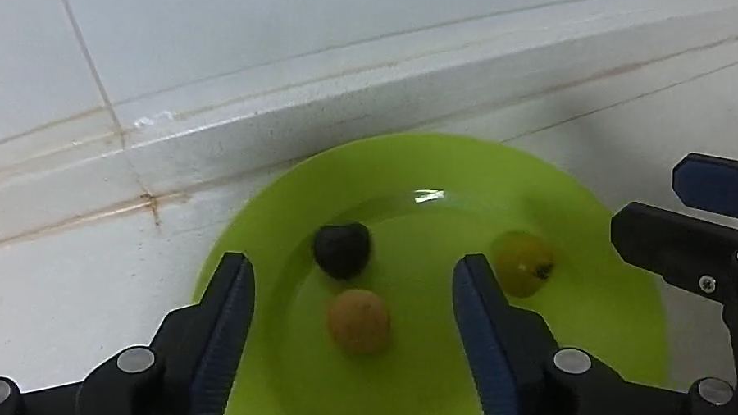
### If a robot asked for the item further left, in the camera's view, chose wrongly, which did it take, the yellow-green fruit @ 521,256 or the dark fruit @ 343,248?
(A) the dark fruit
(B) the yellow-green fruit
B

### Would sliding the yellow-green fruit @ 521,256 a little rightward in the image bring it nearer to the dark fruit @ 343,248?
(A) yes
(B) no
B

